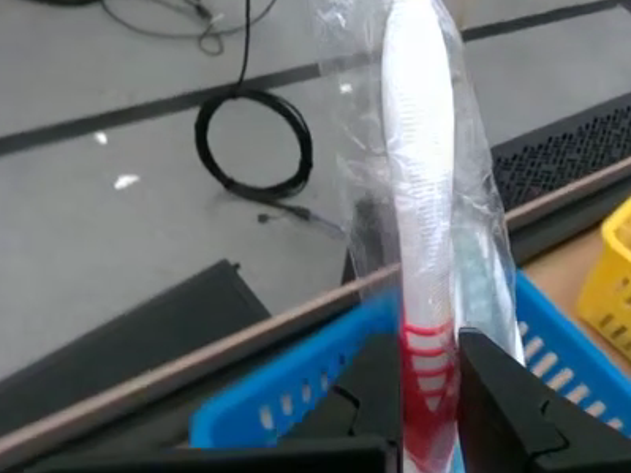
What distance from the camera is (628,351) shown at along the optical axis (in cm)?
20.5

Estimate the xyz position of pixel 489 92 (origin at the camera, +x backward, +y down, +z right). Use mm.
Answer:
(-1599, -461, 558)

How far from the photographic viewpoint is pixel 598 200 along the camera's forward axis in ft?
0.816

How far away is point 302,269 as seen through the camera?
113.7 cm

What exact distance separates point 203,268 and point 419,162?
106.4 cm

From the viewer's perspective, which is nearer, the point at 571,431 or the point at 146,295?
the point at 571,431

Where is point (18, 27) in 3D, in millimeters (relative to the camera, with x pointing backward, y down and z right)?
(-1542, -573, -810)

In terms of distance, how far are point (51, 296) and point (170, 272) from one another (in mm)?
222

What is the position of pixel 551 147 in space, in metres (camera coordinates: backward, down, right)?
(-0.690, -0.125, 0.332)

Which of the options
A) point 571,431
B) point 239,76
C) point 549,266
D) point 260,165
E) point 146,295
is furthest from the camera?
point 239,76

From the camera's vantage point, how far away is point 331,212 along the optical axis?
1.238 m

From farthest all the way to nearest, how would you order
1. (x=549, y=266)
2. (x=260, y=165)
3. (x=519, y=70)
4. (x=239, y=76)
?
(x=519, y=70), (x=239, y=76), (x=260, y=165), (x=549, y=266)

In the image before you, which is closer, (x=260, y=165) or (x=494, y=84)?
(x=260, y=165)

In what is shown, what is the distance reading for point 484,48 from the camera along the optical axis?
5.732ft

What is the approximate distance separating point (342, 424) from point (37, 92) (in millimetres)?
1548

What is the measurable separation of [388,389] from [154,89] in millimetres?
1488

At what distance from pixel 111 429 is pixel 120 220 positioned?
107.4 cm

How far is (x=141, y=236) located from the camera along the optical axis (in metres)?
1.164

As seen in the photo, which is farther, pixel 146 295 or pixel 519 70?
pixel 519 70

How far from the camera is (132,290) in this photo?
42.83 inches

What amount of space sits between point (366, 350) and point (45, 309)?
1.102 metres

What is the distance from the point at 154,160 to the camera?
1.291m

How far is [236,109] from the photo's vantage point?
54.43 inches
